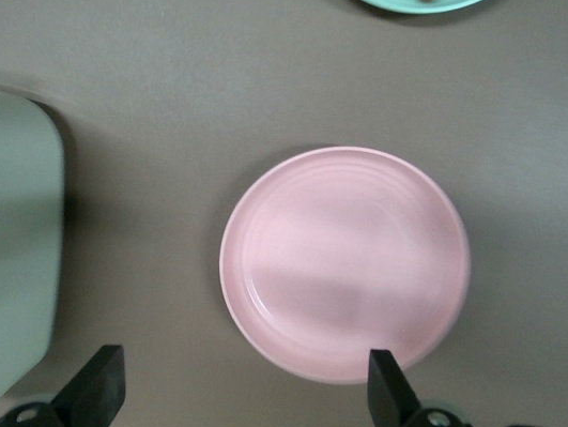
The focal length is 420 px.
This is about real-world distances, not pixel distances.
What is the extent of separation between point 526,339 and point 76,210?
0.41 meters

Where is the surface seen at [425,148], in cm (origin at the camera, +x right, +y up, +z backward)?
(11.5, 5.3, -34.2)

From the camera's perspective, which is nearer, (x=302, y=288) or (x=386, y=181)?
(x=386, y=181)

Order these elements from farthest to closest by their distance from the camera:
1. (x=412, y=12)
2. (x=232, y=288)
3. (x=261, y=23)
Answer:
(x=232, y=288), (x=261, y=23), (x=412, y=12)

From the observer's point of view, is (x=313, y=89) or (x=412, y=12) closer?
(x=412, y=12)

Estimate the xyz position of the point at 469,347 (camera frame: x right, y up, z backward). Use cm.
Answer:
(16.4, -11.9, -37.1)

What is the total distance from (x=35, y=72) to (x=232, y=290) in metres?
0.25

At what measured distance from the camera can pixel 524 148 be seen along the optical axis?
339 millimetres

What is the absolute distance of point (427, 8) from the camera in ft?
1.00

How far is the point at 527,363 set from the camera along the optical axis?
37.1 centimetres

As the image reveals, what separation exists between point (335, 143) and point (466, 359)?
0.739 ft

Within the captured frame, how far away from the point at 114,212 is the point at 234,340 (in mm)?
158

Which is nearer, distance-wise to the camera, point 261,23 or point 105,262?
point 261,23

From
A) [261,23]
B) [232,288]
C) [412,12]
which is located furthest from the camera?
[232,288]

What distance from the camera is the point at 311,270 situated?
1.189 ft

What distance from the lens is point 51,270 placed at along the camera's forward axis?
0.34 meters

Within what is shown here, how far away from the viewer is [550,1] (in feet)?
1.05

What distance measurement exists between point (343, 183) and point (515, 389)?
0.799ft

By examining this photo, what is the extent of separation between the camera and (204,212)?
358 mm

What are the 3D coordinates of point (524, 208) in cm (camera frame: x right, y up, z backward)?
(20.0, 0.4, -34.7)

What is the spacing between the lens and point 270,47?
0.33 meters

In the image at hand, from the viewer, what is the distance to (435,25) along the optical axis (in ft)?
1.06
